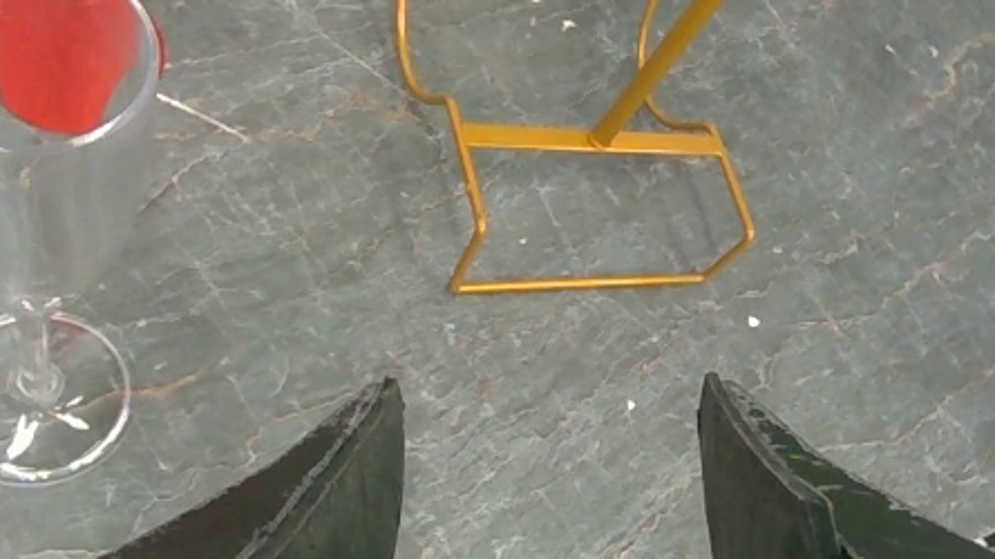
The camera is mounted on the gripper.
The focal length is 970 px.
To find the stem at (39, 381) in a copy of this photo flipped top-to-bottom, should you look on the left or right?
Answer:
left
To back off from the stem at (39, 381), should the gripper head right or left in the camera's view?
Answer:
right
